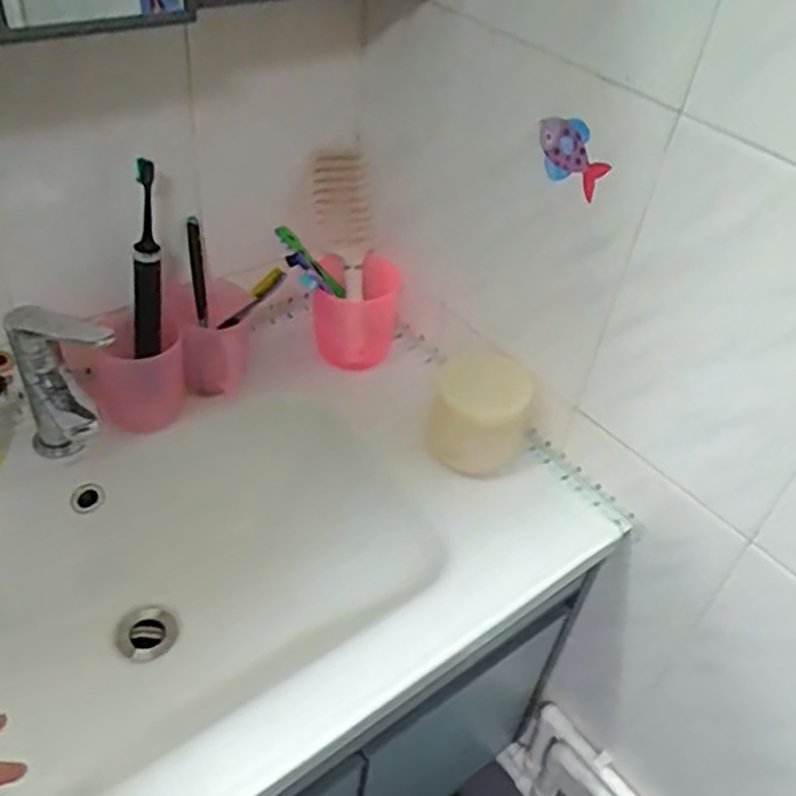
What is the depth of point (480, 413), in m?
0.730
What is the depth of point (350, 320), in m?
0.846
